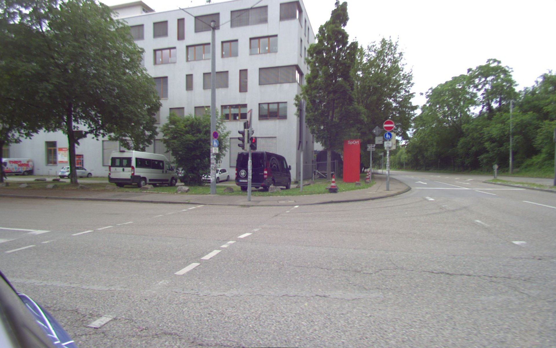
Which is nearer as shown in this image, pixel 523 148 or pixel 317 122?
pixel 317 122

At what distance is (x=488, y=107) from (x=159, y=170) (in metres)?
51.7

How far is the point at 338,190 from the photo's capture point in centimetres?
1652

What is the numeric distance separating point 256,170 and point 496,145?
139 ft

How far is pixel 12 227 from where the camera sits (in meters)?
8.40

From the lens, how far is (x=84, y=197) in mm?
15978

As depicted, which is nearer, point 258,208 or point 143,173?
point 258,208

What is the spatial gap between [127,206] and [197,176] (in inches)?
335

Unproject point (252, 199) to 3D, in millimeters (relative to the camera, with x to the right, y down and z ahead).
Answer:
(-1054, 1272, 14459)

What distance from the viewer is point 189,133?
20.2 meters

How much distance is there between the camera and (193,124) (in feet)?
66.1

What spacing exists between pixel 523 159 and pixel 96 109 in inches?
1981

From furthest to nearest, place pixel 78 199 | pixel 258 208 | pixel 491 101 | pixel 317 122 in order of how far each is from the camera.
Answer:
pixel 491 101, pixel 317 122, pixel 78 199, pixel 258 208

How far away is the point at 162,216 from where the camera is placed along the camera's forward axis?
10227 mm

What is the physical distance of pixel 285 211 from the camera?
1081 centimetres

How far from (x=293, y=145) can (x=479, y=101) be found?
107ft

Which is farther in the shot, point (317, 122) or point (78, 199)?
point (317, 122)

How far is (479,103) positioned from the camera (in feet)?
145

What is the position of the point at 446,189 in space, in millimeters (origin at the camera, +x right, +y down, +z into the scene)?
(11078, 1039, 18508)

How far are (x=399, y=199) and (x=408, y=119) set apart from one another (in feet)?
56.7

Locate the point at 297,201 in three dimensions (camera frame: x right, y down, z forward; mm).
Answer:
(1114, 1282, 13429)

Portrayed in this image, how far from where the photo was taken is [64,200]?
50.6 feet

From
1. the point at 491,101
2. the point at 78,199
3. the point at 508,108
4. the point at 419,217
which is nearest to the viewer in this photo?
the point at 419,217
